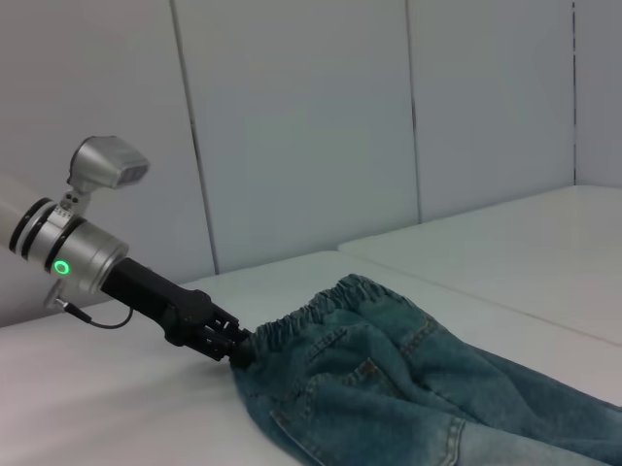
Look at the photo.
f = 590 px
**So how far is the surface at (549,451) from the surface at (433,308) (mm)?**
They're about 303 millimetres apart.

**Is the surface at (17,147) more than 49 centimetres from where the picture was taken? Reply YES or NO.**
YES.

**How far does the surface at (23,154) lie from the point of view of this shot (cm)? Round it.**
It's 77 centimetres away.

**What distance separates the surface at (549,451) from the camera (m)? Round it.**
I'd say 0.36 metres.

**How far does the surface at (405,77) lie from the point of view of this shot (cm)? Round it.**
It's roughly 99 centimetres from the lens.

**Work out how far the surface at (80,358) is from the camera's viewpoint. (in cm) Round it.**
Roughly 64 centimetres.

